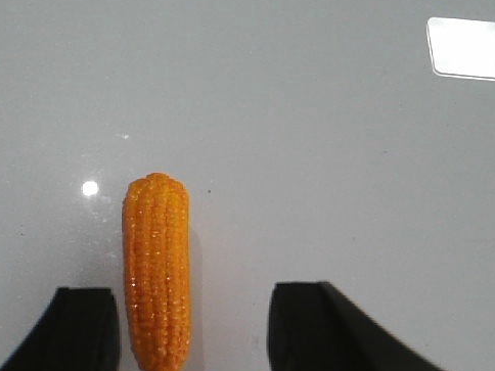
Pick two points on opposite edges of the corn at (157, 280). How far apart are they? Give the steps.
Actual size ≈ 3.9 cm
Edge pixels: (125, 281), (188, 280)
Size in the image = √((188 - 125)² + (281 - 280)²) = 63 px
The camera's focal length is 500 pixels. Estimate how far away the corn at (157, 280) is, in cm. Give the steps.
Distance from the camera = focal length × actual size / size in the image = 500 × 3.9 / 63 = 31.0 cm
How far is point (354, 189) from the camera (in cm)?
38.4
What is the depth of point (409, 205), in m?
0.376
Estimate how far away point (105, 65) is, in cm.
45.1
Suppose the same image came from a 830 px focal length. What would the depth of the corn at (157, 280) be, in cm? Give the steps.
Distance from the camera = focal length × actual size / size in the image = 830 × 3.9 / 63 = 51.4 cm
